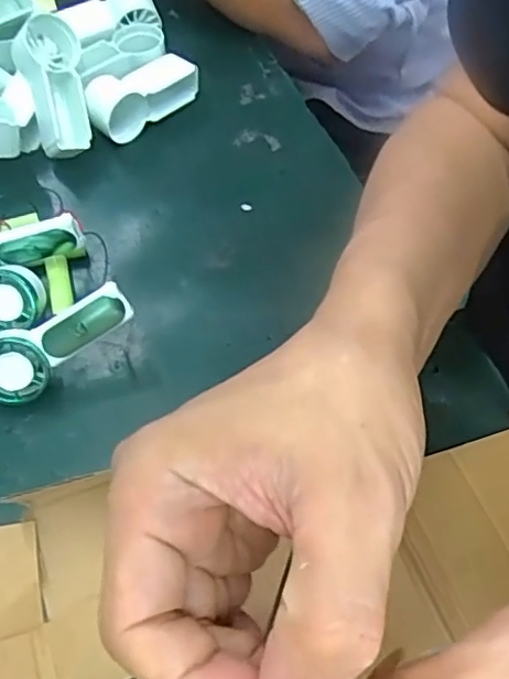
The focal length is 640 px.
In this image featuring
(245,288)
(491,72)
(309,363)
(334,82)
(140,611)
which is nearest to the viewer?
(140,611)

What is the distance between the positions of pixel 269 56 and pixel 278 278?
0.23m

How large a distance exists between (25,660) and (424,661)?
0.22 metres

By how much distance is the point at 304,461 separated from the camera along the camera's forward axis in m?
0.17

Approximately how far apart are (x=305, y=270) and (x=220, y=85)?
19.5cm

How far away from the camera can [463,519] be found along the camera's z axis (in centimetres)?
32.4

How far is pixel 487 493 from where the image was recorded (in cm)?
33.2

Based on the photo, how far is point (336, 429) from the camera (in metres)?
0.17

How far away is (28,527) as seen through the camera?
0.32 metres

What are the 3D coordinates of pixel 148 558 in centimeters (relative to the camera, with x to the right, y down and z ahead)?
(-2.7, 5.6, 16.7)

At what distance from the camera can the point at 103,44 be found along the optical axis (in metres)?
0.50

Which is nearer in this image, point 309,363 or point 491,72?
point 309,363

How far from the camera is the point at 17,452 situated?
36.7 cm

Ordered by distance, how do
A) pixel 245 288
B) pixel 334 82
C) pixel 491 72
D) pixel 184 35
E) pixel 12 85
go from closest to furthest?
pixel 491 72
pixel 245 288
pixel 12 85
pixel 184 35
pixel 334 82

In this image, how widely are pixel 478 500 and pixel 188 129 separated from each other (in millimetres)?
344

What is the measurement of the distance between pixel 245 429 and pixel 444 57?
62.5 centimetres

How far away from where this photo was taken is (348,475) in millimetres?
163

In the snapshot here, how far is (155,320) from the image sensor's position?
41.3 cm

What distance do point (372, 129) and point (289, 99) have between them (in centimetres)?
25.4

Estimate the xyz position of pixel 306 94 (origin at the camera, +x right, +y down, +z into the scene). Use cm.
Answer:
(5.8, -27.0, 70.7)

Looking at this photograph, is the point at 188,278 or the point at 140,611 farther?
the point at 188,278

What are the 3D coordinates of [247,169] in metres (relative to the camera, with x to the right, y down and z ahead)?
(-0.005, -0.127, 0.479)

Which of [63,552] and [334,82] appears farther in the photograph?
[334,82]
